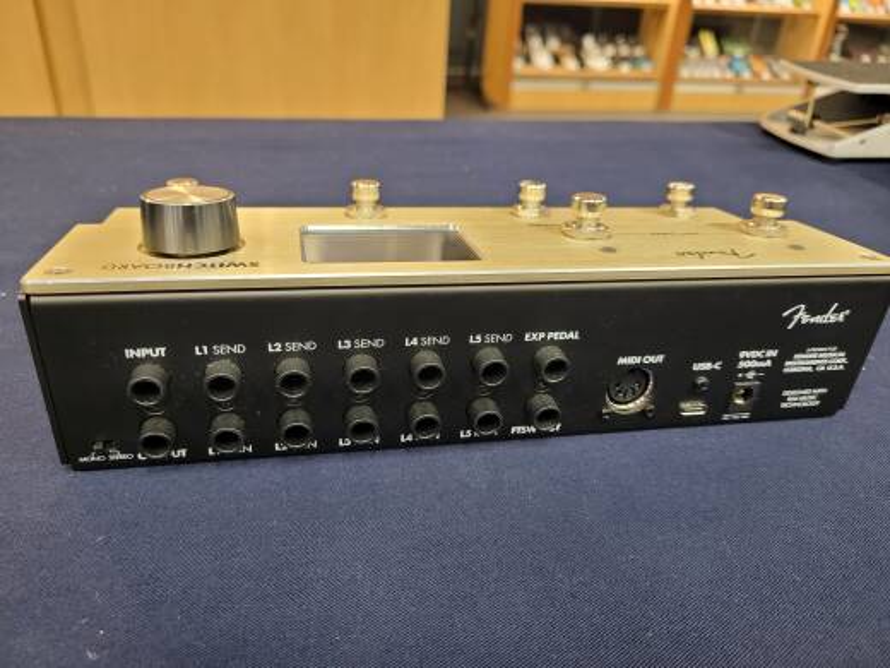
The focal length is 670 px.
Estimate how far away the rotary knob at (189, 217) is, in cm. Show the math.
Edge pixels: (140, 217), (238, 217)
Physical size ≈ 3.0 cm
Size in pixels = 238 - 140 = 98 px
Depth = focal length · physical size / size in pixels = 670 · 3.0 / 98 = 20.5 cm
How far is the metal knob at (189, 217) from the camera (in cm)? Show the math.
Edge pixels: (140, 217), (238, 217)
Physical size ≈ 3.0 cm
Size in pixels = 238 - 140 = 98 px
Depth = focal length · physical size / size in pixels = 670 · 3.0 / 98 = 20.5 cm
